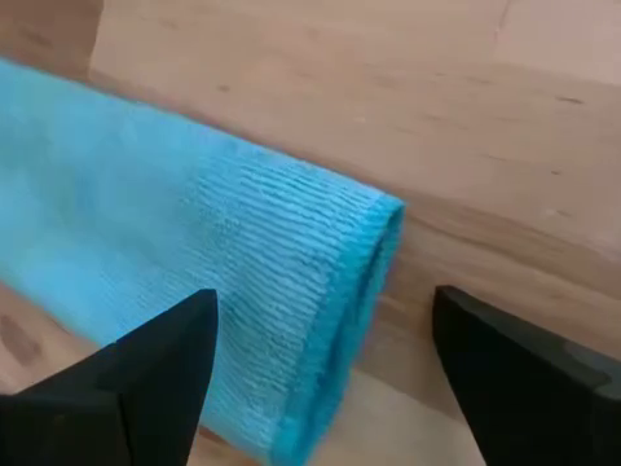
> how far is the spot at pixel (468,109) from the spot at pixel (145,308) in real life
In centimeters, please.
Around 10.6 centimetres.
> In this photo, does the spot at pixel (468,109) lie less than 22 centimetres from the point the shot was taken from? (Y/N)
Y.
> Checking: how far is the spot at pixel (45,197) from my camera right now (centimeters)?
Around 14.2 centimetres.
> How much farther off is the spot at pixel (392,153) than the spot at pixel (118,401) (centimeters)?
Around 5.4 centimetres.
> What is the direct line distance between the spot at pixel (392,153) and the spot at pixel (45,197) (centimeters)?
Around 12.0 centimetres.
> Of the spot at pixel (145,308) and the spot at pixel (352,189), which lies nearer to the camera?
The spot at pixel (352,189).
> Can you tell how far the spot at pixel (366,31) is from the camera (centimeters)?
Around 11.0 centimetres.
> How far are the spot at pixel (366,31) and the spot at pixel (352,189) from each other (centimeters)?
Around 4.3 centimetres.
